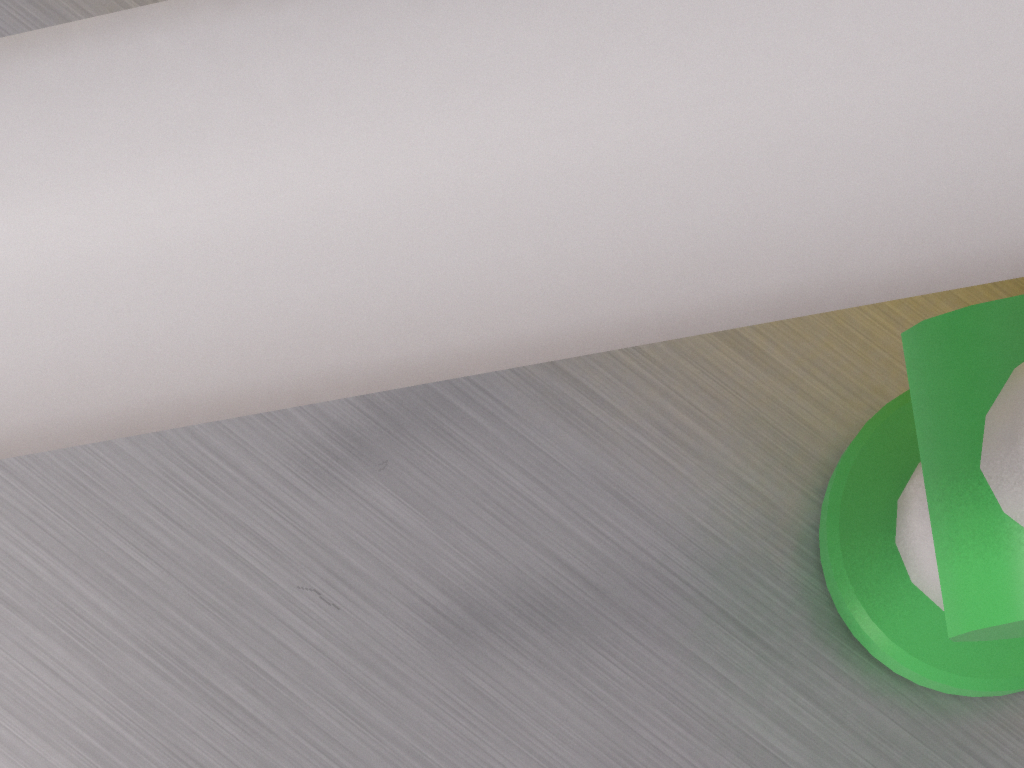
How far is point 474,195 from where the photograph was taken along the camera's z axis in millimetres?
455

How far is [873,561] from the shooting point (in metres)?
1.118

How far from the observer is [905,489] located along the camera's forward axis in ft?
3.646

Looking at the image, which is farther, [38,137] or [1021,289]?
[1021,289]

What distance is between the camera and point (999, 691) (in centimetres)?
111.7

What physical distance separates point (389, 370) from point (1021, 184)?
102 millimetres

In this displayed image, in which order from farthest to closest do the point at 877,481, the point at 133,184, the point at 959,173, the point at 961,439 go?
1. the point at 877,481
2. the point at 961,439
3. the point at 133,184
4. the point at 959,173

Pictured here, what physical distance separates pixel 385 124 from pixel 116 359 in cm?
5.8

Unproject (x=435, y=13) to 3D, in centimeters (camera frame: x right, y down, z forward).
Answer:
(-1.1, -5.4, 46.1)

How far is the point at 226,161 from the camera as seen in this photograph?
46.6 centimetres

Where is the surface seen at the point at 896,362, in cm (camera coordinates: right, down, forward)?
(14.1, -0.8, 116.5)

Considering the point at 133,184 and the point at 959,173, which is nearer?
the point at 959,173

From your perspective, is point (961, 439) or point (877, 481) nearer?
point (961, 439)

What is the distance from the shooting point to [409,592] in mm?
1151

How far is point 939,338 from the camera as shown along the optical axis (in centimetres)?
94.9

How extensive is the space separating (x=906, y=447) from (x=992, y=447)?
0.202 meters

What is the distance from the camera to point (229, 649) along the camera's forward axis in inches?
45.18

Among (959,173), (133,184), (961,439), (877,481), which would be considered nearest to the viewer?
(959,173)

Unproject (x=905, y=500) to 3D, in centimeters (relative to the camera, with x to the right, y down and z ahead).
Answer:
(13.6, 4.0, 109.8)

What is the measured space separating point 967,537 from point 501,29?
0.513m

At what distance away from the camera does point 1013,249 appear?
44.9 cm

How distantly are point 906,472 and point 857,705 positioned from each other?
8.8 cm
